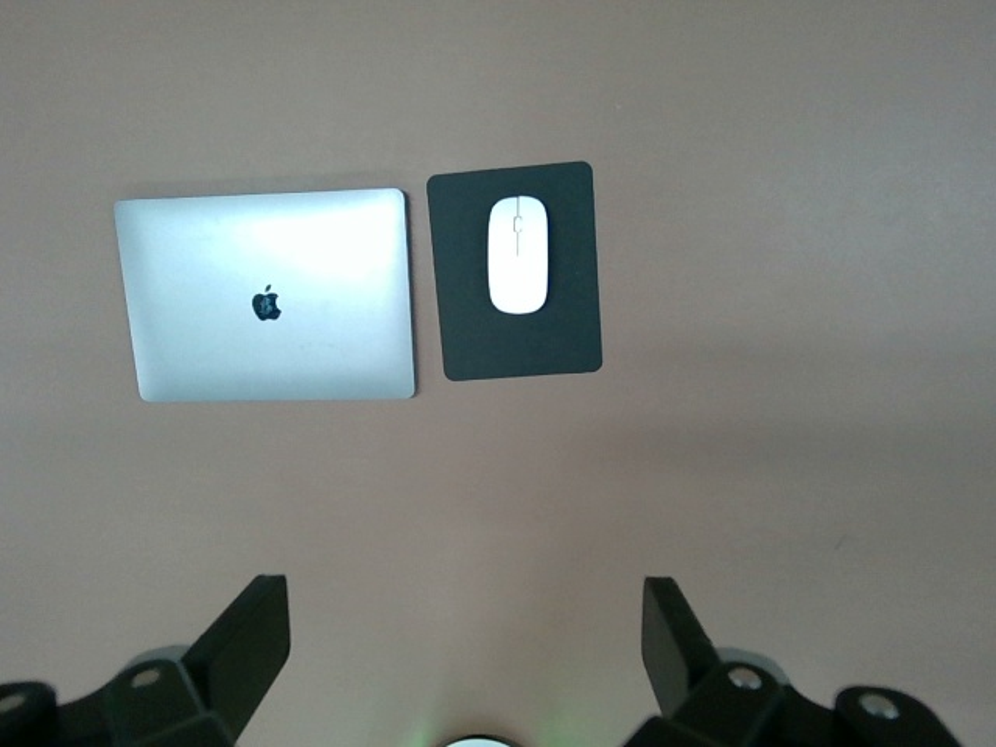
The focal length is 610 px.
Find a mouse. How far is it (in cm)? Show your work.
Location: (517, 224)
Endpoints: (518, 196), (518, 313)
Span in pixels = 313 - 196 = 117 px
Real span ≈ 11.4 cm
Distance from the camera = focal length · real span / span in pixels = 610 · 11.4 / 117 = 59.4 cm
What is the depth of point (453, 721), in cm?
70.7
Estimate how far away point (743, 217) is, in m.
0.589
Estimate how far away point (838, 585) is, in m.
0.651
